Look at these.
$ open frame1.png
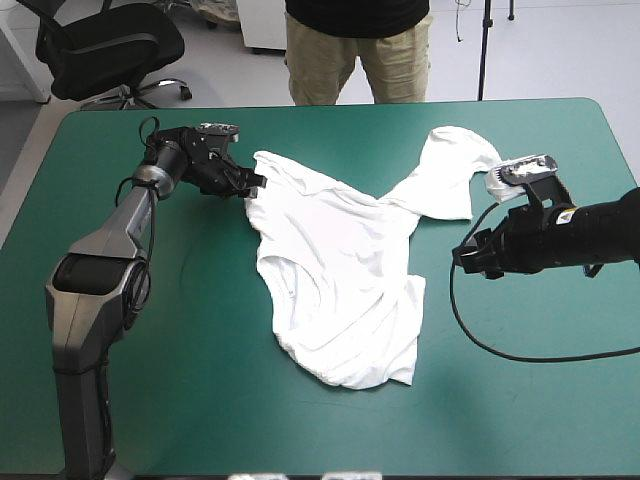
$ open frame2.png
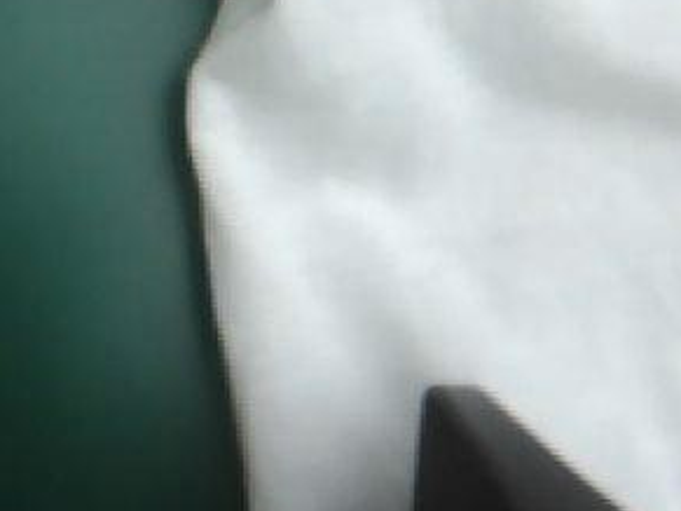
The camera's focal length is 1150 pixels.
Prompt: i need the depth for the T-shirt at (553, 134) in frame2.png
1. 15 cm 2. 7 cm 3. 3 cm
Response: 1

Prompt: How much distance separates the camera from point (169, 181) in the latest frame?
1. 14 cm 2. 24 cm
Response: 1

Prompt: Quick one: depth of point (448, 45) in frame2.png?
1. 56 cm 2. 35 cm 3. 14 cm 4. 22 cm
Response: 3

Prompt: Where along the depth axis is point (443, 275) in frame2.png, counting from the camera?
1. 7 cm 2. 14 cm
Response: 2

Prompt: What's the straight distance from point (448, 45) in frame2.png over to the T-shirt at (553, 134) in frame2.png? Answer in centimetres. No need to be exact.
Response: 2 cm

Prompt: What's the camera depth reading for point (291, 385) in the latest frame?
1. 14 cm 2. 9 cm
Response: 1

